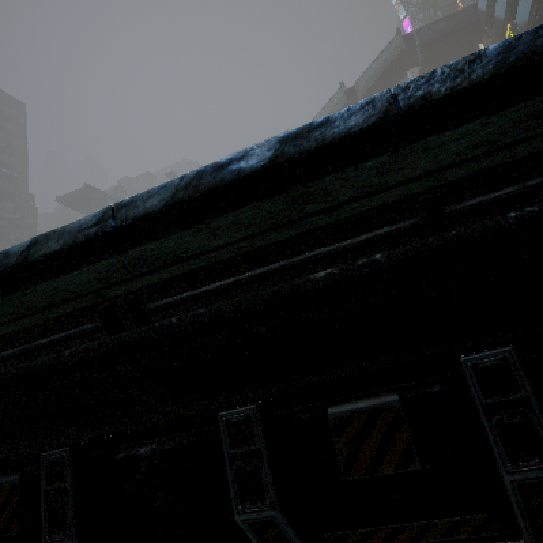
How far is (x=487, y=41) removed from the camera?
40801mm

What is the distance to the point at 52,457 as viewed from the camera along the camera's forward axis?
116 inches

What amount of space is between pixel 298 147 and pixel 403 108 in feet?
1.30

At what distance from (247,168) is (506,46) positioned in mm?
986

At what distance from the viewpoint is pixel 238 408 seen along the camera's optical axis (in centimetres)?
255

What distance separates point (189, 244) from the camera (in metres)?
2.53

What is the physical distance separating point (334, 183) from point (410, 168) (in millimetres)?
411

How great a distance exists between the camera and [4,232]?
55.6 meters

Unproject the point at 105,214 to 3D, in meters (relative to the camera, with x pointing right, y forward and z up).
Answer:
(-0.74, 1.90, 0.27)

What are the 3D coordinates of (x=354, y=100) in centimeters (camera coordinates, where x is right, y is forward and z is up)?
(821, 4151, 1724)

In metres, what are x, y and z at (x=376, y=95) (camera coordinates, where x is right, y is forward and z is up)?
(0.38, 1.52, 0.65)

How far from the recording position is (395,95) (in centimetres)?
150

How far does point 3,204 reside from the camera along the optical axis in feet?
185

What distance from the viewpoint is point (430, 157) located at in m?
2.10

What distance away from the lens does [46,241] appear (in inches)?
78.5
